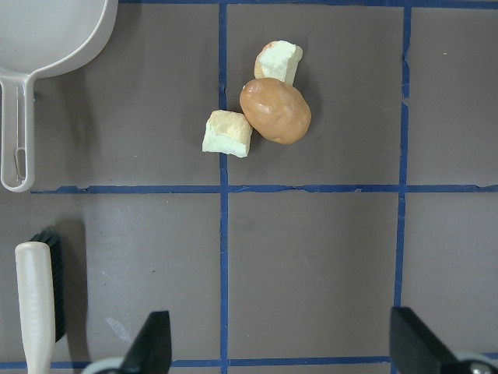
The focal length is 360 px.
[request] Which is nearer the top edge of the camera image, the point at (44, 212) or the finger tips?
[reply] the point at (44, 212)
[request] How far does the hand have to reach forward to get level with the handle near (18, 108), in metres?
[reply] 0.256
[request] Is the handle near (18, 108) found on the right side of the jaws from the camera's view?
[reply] no
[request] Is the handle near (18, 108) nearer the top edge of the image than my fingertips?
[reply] yes
